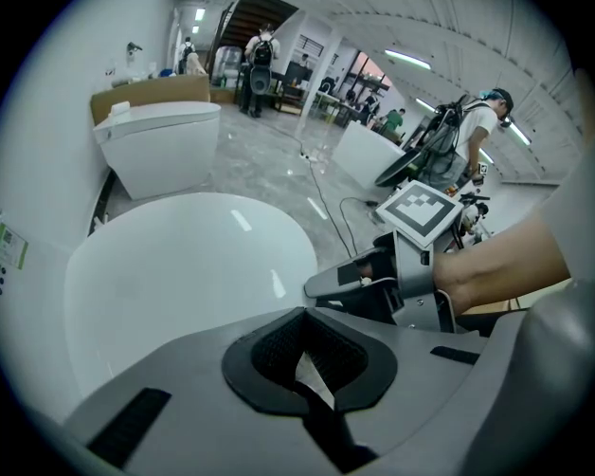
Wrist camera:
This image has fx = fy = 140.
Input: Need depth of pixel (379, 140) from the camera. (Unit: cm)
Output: Roughly 123.6 cm from the viewpoint.
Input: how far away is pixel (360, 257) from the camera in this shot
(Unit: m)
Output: Estimated at 0.138 m.
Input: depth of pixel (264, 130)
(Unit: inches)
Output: About 67.3 in.
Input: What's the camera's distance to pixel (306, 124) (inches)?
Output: Pixel (306, 124) sits about 102.1 in away.
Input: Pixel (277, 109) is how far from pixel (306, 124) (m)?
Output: About 0.952 m, straight-line.
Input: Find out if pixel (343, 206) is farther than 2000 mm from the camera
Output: No.
